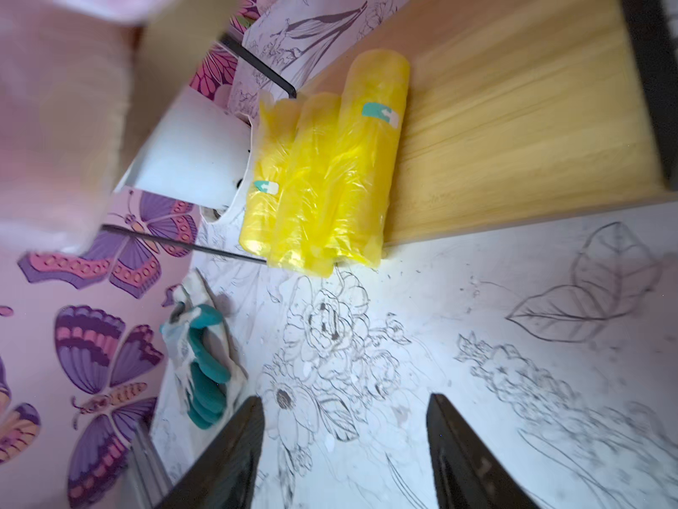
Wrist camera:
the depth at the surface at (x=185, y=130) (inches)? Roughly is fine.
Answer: 13 inches
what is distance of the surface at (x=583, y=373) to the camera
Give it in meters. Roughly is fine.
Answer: 0.13 meters
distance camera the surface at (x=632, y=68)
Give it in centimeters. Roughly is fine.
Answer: 13 centimeters
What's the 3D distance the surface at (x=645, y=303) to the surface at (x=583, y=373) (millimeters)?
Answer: 38 millimeters
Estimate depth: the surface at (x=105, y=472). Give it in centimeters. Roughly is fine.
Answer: 52 centimeters
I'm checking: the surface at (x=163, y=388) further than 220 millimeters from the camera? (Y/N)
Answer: Y
